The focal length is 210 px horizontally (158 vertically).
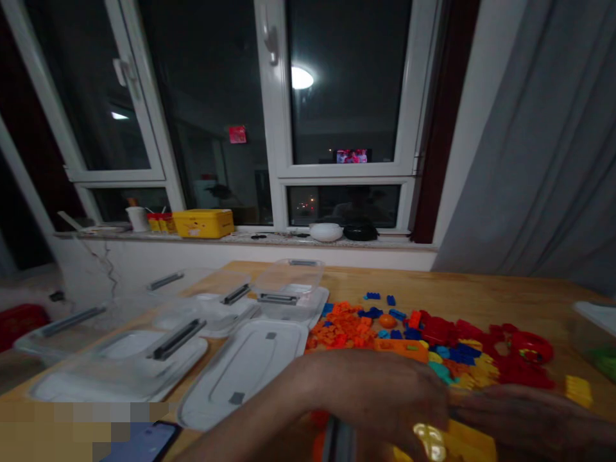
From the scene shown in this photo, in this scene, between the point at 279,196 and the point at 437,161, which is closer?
the point at 437,161

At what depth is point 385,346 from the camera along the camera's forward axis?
0.400 meters

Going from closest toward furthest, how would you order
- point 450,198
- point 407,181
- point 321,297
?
point 321,297 → point 450,198 → point 407,181

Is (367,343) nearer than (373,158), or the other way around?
(367,343)

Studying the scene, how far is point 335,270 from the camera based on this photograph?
33.68 inches

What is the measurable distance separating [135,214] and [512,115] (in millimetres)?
1560

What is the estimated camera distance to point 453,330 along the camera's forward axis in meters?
0.450

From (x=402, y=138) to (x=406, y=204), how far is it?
13.48 inches

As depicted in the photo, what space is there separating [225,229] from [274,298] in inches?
24.42

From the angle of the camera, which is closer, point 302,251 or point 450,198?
point 450,198

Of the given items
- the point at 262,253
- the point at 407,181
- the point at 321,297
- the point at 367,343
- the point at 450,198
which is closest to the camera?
the point at 367,343

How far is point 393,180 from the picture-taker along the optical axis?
0.851 meters

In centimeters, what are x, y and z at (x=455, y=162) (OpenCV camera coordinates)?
(49.1, -30.0, 66.2)

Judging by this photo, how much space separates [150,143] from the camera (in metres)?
1.005

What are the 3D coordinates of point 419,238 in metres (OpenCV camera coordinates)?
(0.436, 0.041, 0.785)

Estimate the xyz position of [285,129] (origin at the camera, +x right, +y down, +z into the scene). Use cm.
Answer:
(-9.3, -55.9, 86.1)

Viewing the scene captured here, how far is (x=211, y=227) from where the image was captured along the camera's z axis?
93.4 cm

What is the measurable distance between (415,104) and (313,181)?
51.8 cm

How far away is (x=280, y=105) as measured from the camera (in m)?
0.831

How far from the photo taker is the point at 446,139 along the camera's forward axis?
0.660 metres

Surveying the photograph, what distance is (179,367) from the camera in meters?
0.389

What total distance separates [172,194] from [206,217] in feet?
1.100

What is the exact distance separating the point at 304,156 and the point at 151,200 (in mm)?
851
